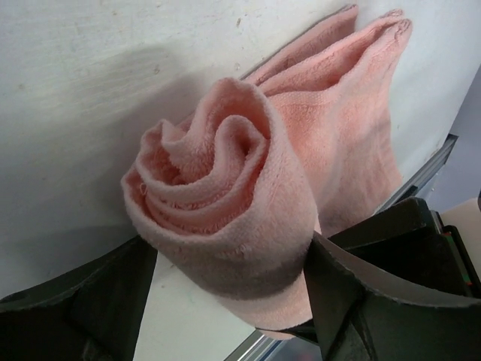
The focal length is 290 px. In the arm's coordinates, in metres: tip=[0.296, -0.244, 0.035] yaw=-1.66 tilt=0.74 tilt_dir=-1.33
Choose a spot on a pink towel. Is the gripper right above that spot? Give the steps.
Pink towel: pixel (228, 187)
Spot straight below the gripper: (229, 231)
Offset right in the image ≈ -0.019 m
Offset up in the image ≈ 0.049 m
Image right, in the arm's axes = (cos(yaw), sin(yaw)) = (cos(-1.66), sin(-1.66)) = (-0.089, -0.996)
Image up, in the arm's axes = (-sin(yaw), cos(yaw)) = (0.996, -0.089)
Move = offset right × image right + offset up × image up = -0.019 × (-0.089, -0.996) + 0.049 × (0.996, -0.089) = (0.050, 0.015) m
New position = tip + move = (0.296, -0.244) + (0.050, 0.015) = (0.346, -0.229) m
Distance to move = √(0.050² + 0.015²) = 0.052 m
Lined up (within 0.02 m)? 0.052 ≥ 0.02, so no
